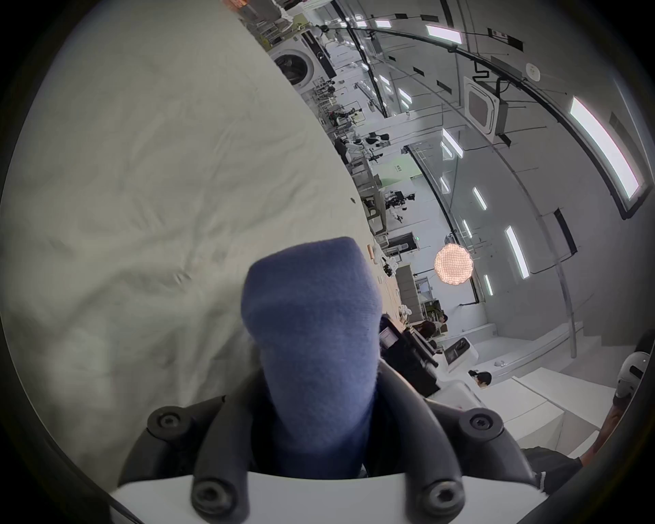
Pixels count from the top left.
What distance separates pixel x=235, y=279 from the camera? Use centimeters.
About 16.3 cm.
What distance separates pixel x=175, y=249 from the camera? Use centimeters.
About 11.3 cm.
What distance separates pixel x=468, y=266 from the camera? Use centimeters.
About 312.9 cm.
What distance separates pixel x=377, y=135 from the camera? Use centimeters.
About 431.7 cm.
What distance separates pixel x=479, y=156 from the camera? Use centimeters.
About 504.4 cm.
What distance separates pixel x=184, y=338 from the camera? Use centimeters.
About 10.2 cm.
